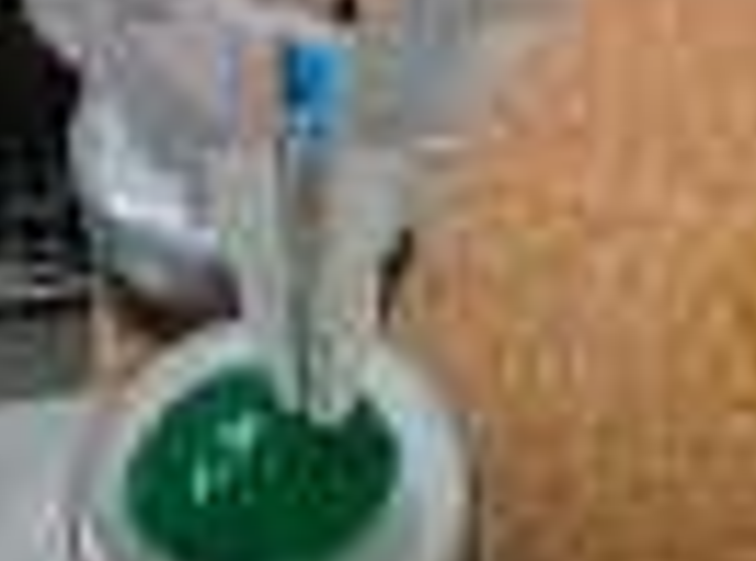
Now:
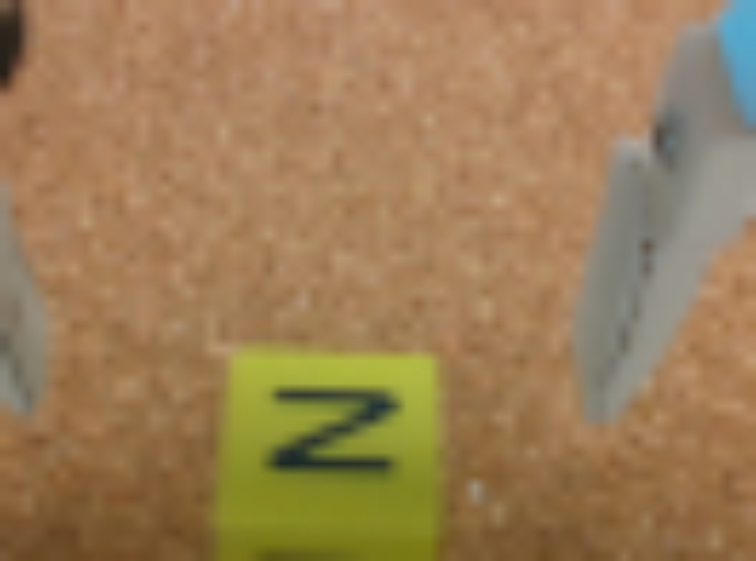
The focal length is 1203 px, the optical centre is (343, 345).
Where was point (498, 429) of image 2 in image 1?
out of view
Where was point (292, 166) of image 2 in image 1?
[647, 35]
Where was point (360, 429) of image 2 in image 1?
out of view
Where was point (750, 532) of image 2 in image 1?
out of view
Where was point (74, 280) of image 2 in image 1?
[513, 178]
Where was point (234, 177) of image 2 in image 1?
[602, 57]
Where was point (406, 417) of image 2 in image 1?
out of view
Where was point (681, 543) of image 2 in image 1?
out of view
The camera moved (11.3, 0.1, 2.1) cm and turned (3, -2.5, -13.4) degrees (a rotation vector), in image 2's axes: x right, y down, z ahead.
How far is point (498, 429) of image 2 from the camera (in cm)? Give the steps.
Match in image 1: out of view, so can't triangulate
Depth ≈ 23.4 cm
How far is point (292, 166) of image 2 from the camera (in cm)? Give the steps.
Match in image 1: (647, 35)
Lens distortion: small
Corrected for the turn = (647, 35) rotated by (-3, 2.5, 13.4) degrees = (756, 182)
Disparity in x = 756 - 292 = 464 px
Pixels from centre = 756 - 343 = 413 px
Depth = (focal length · move right - pixels from centre · move ahead) / disparity = (1203 · 11.3 - 413 · 2.1) / 464 = (13593.9 - 867.3) / 464 = 12726.6 / 464 = 27.4 cm
